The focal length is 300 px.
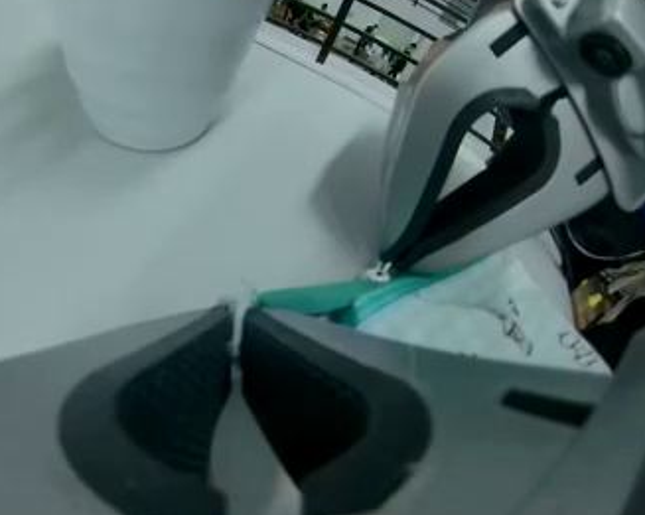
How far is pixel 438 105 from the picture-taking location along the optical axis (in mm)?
101

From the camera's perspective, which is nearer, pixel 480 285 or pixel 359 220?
pixel 480 285

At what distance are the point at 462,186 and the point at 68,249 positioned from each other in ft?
0.58

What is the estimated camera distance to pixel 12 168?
8.4 cm

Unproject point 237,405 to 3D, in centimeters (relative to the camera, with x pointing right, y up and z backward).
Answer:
(-3.3, -6.5, -12.6)

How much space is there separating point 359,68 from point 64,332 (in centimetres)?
222.2

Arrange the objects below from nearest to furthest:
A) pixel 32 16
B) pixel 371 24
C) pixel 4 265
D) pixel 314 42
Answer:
pixel 4 265, pixel 32 16, pixel 314 42, pixel 371 24

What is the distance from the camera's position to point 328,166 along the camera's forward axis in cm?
17.8

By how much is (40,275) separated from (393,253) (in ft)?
0.48

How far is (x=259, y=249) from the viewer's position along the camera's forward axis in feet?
0.44

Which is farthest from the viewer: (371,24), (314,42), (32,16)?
(371,24)

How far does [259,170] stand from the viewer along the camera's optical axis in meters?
0.15

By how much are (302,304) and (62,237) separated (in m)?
0.10

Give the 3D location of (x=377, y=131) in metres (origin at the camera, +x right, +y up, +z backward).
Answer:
(0.047, 0.095, -0.222)

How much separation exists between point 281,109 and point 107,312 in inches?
6.34

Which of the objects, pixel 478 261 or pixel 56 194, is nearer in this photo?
pixel 56 194

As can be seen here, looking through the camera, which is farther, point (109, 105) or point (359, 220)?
point (359, 220)

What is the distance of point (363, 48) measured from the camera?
6.907 feet

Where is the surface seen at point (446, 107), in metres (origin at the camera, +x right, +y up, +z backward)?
(0.048, 0.051, -0.101)

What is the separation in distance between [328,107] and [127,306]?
0.625ft

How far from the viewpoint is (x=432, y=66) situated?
0.308ft

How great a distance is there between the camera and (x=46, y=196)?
9.1cm

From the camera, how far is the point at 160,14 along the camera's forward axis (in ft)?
0.18
